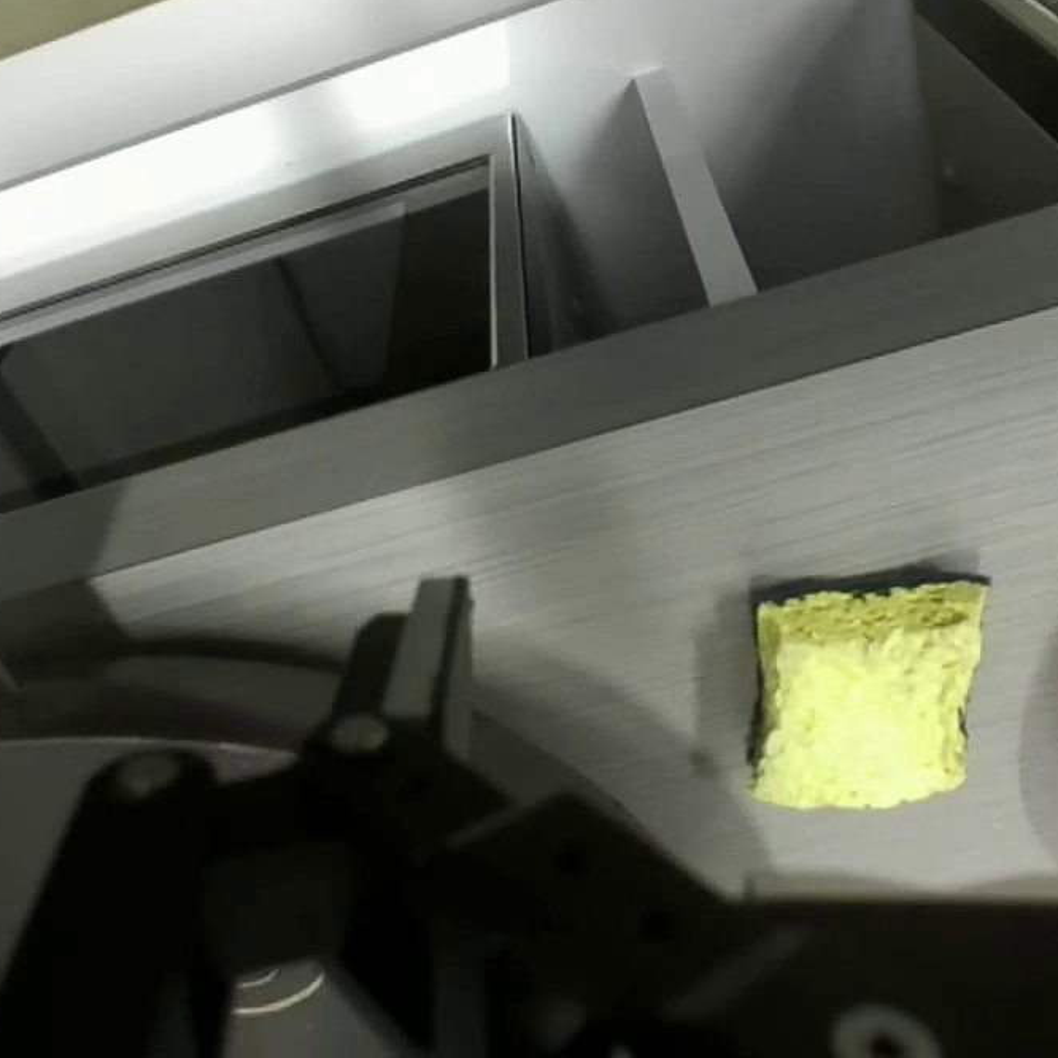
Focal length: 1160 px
Tell me the distance from the camera to the yellow sponge. (in metres) A rough figure will do. Digits only.
0.27
What's the grasp width for the yellow sponge? (in metres) A rough figure will do. Digits only.
0.05
